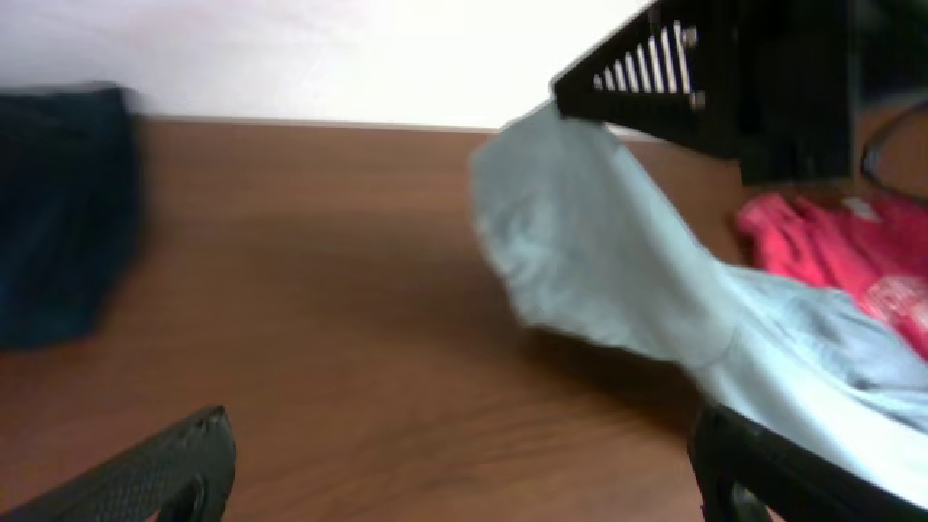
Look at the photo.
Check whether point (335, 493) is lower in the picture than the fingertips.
yes

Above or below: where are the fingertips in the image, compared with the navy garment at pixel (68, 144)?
below

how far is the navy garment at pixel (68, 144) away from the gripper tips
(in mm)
418 millimeters

